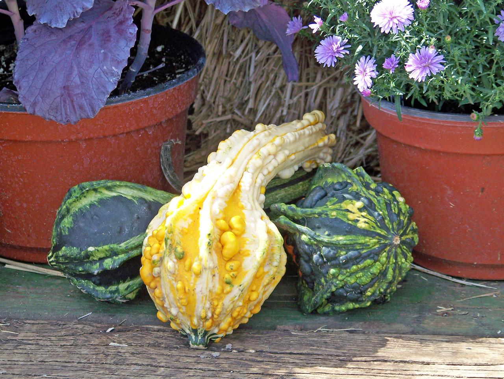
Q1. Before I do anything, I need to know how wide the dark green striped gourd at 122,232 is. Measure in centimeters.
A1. 9.6 cm

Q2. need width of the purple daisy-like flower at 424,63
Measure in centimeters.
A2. 3.0 cm

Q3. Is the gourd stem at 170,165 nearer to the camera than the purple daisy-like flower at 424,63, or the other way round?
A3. The purple daisy-like flower

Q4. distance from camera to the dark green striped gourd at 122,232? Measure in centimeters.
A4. 66.3 cm

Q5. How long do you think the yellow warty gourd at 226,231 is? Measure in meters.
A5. 0.207 m

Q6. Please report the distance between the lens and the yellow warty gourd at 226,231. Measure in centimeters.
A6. 62.5 cm

